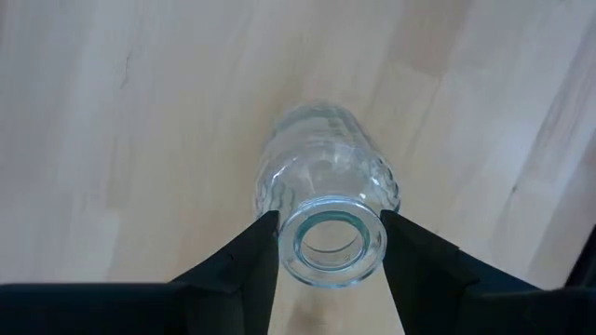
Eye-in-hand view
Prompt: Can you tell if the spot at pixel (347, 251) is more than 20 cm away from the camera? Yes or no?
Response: No.

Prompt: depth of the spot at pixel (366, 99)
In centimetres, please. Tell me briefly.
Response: 21.4 cm from the camera.

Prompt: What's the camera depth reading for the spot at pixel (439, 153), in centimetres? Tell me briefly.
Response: Estimated at 22.9 cm.

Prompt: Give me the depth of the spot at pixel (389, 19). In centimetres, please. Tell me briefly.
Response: Approximately 20.5 cm.

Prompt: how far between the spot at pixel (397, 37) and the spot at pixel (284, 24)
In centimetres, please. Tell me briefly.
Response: Approximately 7.9 cm.

